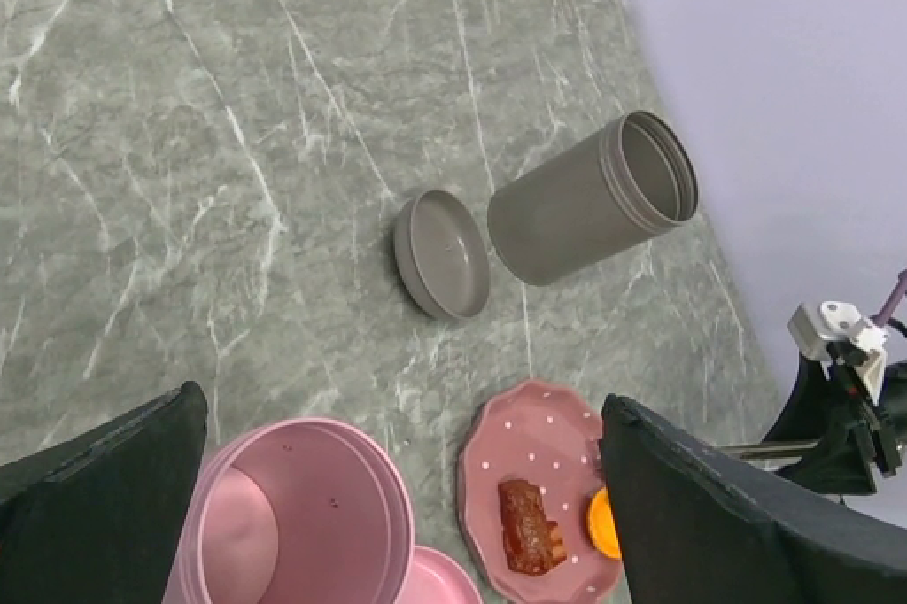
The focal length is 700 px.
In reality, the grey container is 96 millimetres wide.
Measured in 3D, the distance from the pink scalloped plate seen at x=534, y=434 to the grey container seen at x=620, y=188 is 218 millimetres.
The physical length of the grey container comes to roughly 182 millimetres.
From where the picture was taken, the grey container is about 541 millimetres away.
